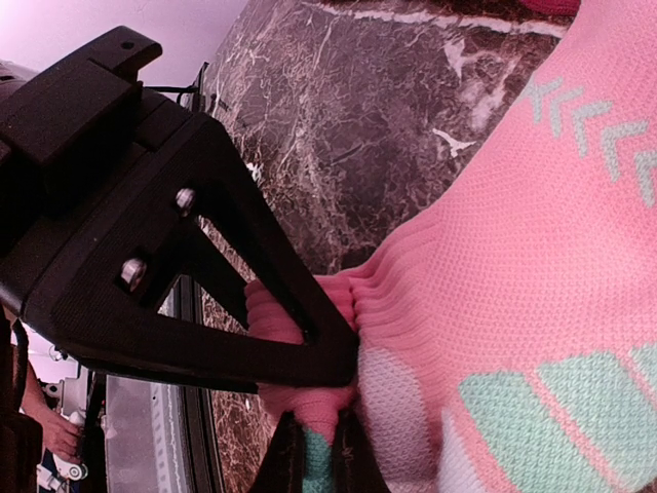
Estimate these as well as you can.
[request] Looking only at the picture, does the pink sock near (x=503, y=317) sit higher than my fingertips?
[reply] Yes.
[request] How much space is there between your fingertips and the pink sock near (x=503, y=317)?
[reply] Approx. 6.1 cm.
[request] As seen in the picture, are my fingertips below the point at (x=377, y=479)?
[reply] No.
